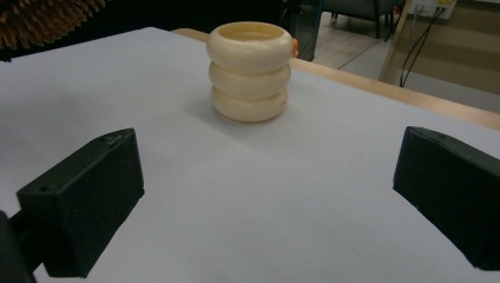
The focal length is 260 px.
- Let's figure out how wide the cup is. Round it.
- 10 centimetres wide.
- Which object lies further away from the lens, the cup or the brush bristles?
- It's the cup.
